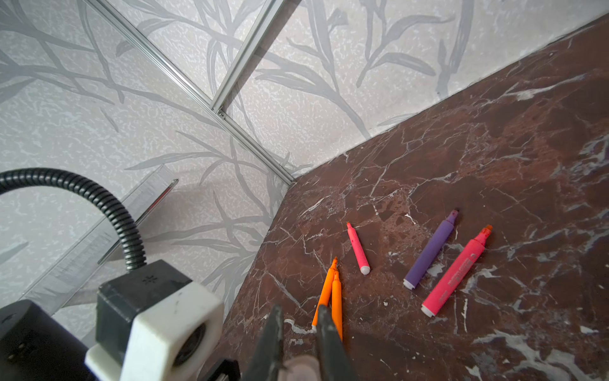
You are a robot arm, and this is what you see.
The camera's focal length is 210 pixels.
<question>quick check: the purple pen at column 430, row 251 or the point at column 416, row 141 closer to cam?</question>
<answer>the purple pen at column 430, row 251</answer>
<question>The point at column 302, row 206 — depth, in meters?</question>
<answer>0.678 m</answer>
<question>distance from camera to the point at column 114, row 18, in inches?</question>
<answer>25.9 in</answer>
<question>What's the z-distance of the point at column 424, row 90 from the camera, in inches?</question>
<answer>19.9 in</answer>
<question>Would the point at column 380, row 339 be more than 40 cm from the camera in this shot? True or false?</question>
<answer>false</answer>
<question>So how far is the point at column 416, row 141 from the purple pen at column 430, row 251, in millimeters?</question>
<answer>250 mm</answer>
